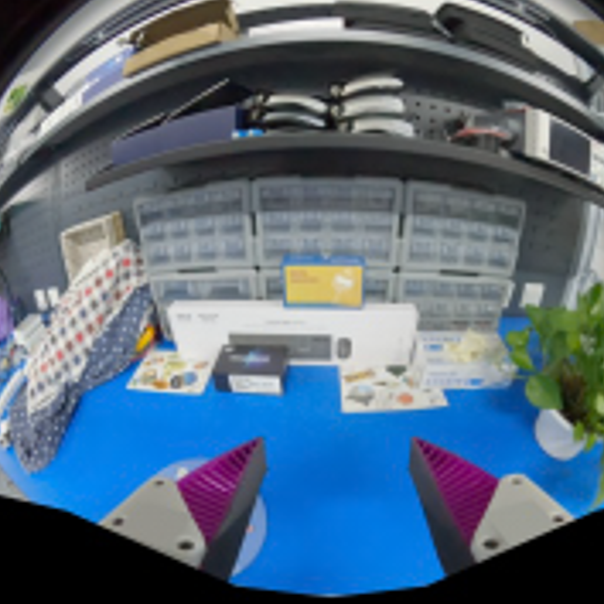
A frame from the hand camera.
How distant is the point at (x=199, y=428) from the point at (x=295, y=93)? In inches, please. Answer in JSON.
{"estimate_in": 24.3}

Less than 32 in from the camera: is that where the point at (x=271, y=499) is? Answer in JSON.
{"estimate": true}

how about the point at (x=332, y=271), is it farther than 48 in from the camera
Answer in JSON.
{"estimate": false}

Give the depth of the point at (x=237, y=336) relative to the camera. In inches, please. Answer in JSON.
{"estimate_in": 24.4}

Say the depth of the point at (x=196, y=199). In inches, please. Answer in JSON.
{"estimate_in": 22.0}

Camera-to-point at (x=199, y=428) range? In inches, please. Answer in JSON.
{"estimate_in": 19.3}

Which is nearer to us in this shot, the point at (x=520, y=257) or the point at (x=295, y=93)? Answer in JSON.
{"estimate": "point at (x=295, y=93)"}

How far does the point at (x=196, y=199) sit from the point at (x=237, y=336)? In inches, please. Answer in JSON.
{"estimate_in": 11.7}

